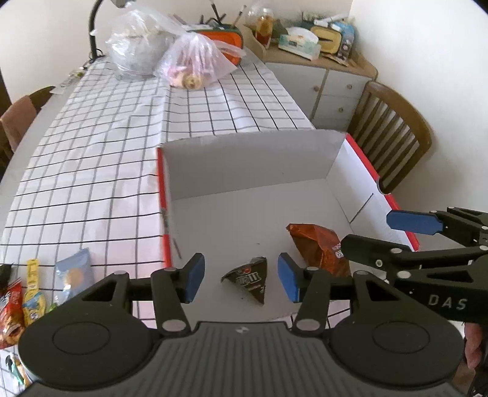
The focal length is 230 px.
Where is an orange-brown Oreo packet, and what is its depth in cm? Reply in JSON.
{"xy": [317, 247], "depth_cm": 25.5}
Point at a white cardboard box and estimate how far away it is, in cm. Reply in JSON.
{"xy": [244, 165], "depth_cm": 32.3}
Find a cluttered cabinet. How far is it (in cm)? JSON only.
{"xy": [329, 85], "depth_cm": 84.7}
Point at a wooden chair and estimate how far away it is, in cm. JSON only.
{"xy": [393, 134], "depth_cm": 81.1}
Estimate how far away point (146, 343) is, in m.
0.049
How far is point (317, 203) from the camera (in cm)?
36.6
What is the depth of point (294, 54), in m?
0.788
